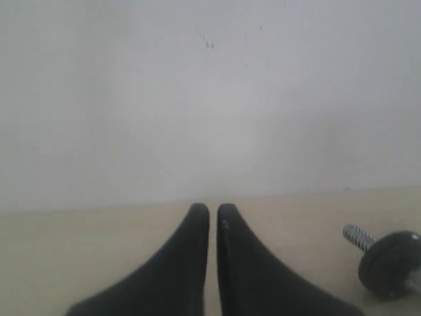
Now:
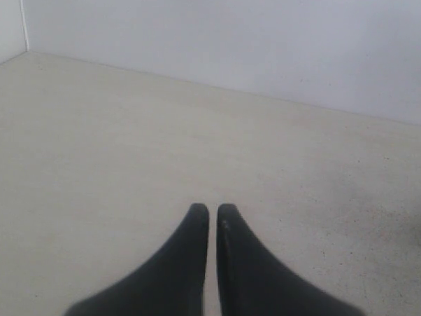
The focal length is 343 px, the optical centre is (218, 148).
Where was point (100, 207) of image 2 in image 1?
out of view
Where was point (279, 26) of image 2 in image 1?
[186, 140]
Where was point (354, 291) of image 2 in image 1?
out of view
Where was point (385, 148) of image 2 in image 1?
[308, 222]
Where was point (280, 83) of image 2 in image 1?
[202, 186]
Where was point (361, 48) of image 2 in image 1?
[260, 142]
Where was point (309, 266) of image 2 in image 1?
out of view
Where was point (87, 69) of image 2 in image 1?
[5, 223]
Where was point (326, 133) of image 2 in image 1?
[254, 223]
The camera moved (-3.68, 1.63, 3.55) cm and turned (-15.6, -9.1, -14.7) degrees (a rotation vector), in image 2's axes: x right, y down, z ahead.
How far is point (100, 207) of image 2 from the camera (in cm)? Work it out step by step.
Same point in image 1: out of view, so can't triangulate
Estimated depth ≈ 37.2 cm
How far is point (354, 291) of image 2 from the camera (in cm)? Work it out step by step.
Same point in image 1: out of view, so can't triangulate
Estimated depth ≈ 32.8 cm
